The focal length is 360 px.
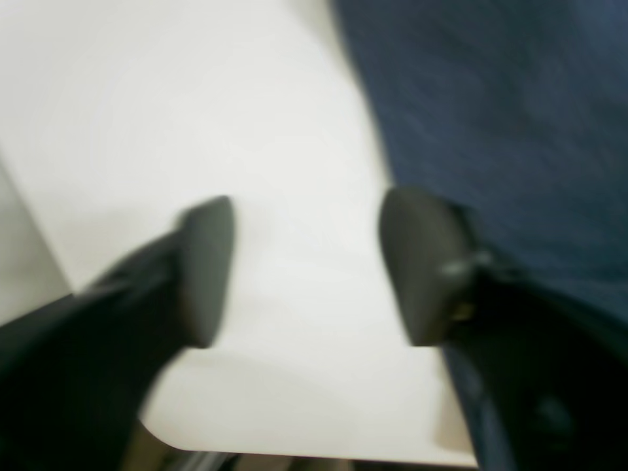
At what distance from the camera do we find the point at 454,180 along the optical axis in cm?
17.9

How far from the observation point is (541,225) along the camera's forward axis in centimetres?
16.8

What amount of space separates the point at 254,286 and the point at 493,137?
0.588 feet

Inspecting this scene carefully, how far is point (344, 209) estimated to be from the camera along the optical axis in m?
0.21

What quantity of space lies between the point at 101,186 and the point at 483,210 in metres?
0.28

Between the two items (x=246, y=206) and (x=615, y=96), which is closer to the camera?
(x=615, y=96)

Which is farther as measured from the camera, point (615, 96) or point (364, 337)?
point (364, 337)

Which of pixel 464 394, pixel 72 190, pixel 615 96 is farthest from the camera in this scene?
pixel 72 190

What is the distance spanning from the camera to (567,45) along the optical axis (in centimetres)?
14.4

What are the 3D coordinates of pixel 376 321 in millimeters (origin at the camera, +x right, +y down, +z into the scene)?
(40, 55, 226)

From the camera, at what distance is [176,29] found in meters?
0.22

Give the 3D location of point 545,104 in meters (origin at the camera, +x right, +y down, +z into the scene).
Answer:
(0.102, -0.057, 0.153)

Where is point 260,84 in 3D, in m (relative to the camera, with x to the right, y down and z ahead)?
(-0.031, -0.089, 0.210)

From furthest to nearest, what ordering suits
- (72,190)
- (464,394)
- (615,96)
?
(72,190), (464,394), (615,96)

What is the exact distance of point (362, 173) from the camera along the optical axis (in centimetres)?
20.1

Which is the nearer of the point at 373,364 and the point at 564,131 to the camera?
the point at 564,131

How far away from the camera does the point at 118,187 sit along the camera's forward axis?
28.7 cm

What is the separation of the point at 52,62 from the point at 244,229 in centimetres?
20.0

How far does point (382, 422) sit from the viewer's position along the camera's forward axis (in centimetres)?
24.5

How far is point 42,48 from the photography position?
27.4cm

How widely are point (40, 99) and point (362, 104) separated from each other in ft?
0.89

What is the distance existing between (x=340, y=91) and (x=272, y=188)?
7.2cm

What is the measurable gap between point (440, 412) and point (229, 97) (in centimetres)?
23.9
